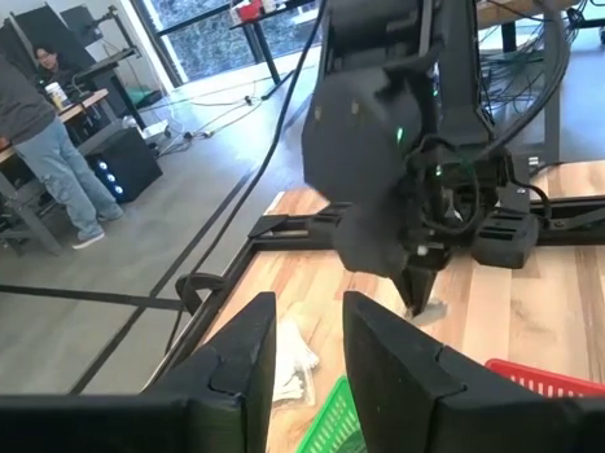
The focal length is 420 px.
fingertip-to-red basket at <551, 383> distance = 33.8 cm
the green basket at <334, 425> up/down offset (gripper frame) = down 25.4 cm
